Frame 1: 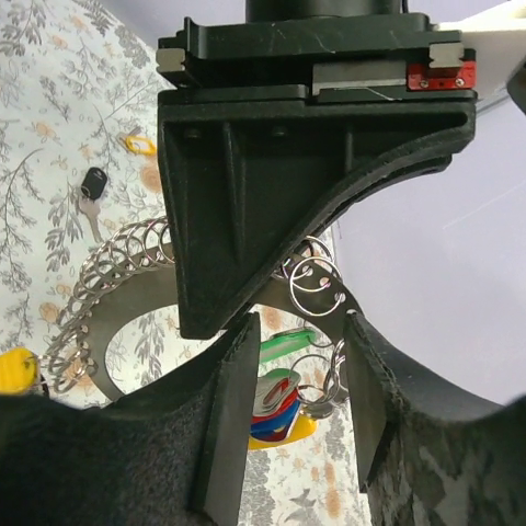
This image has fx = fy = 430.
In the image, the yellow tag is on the left.
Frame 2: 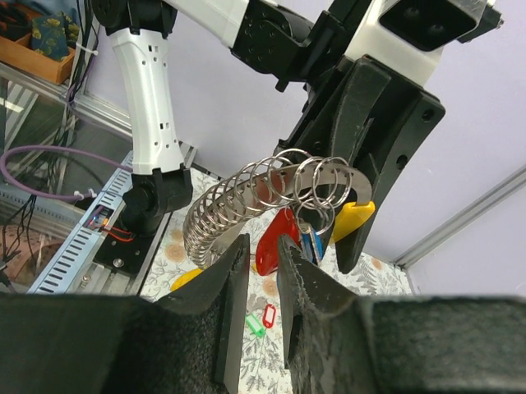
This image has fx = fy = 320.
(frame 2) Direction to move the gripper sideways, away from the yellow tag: left.
